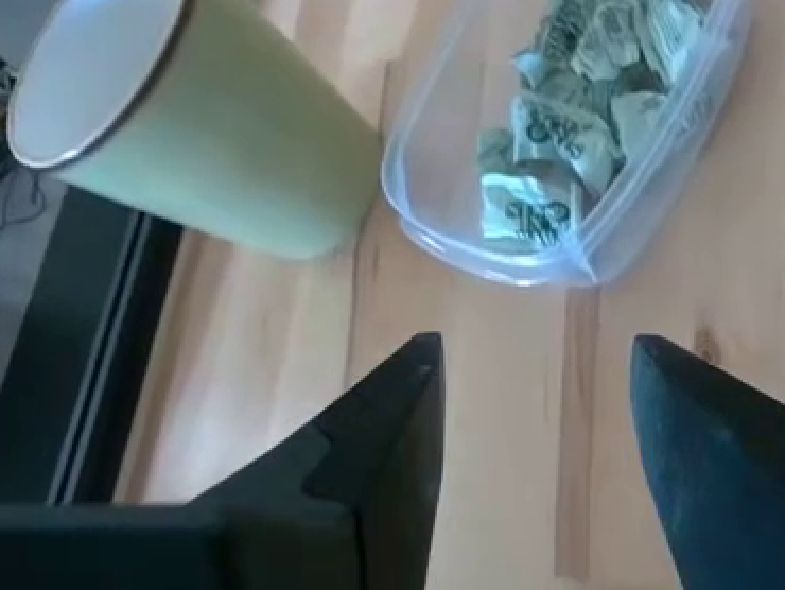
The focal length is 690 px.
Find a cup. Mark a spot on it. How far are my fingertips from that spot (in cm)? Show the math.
Where the fingertips would meet: pixel (540, 364), depth ≈ 11.0 cm
Cup: pixel (177, 111), depth ≈ 21.9 cm
Ahead = object depth - fingertip depth = 21.9 - 11.0 = 10.9 cm
Right of the fingertips ≈ -10.6 cm
Down from the fingertips ≈ -6.2 cm
Distance = √(ahead² + right² + down²) = √(10.9² + (-10.6)² + (-6.2)²) = 16.4 cm
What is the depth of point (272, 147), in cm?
25.5
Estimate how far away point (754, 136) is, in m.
0.227
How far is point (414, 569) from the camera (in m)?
0.081
